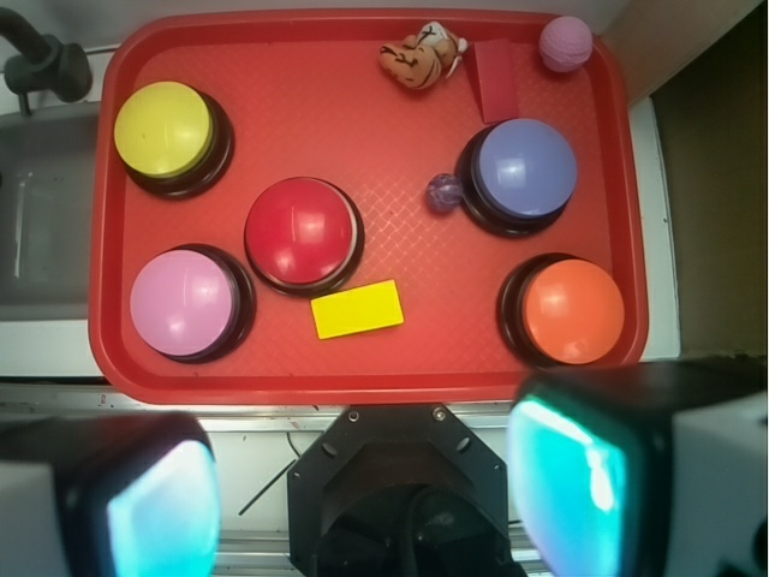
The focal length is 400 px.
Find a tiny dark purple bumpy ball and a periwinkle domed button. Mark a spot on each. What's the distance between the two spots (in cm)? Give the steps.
Tiny dark purple bumpy ball: pixel (442, 192), depth ≈ 27.6 cm
Periwinkle domed button: pixel (523, 167), depth ≈ 26.8 cm
Gap across the image ≈ 5.7 cm
Depth gap = 27.6 - 26.8 = 0.8 cm
Straight-line distance = √(gap across the image² + depth gap²) = √(5.7² + 0.8²) = 5.8 cm
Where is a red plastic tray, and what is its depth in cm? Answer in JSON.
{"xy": [361, 374], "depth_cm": 29.2}
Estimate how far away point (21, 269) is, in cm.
29.8
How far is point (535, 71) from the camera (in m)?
0.314
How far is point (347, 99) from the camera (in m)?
0.308
